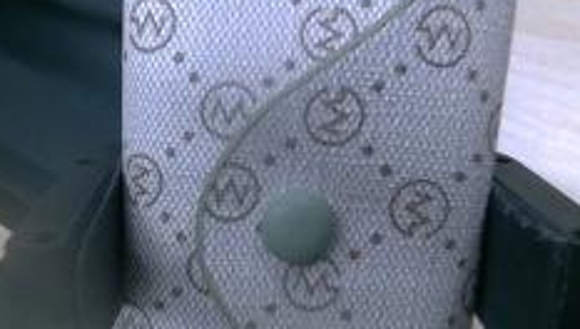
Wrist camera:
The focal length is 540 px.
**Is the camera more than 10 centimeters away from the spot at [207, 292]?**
nope

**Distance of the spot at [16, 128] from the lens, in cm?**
About 23.6 centimeters.

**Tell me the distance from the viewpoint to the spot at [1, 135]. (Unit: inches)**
Approximately 9.4 inches.

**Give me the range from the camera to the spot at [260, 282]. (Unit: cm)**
Roughly 8.1 centimeters from the viewpoint.

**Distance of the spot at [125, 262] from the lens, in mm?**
Depth: 85 millimeters.

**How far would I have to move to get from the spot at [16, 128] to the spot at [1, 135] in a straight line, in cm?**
0.9 centimeters or so.

